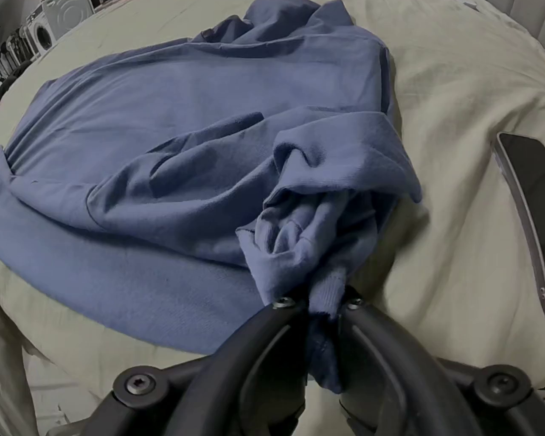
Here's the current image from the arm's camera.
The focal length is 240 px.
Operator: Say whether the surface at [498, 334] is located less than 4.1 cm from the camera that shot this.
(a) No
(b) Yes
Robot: a
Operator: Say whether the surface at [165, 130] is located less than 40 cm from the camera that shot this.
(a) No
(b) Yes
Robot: b
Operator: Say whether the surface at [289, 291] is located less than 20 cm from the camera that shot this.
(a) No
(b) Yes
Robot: b
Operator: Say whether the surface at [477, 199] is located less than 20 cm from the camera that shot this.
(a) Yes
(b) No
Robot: a
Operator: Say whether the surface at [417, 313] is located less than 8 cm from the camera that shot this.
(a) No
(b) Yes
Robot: a
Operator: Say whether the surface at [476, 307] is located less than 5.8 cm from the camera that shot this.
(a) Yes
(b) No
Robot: b
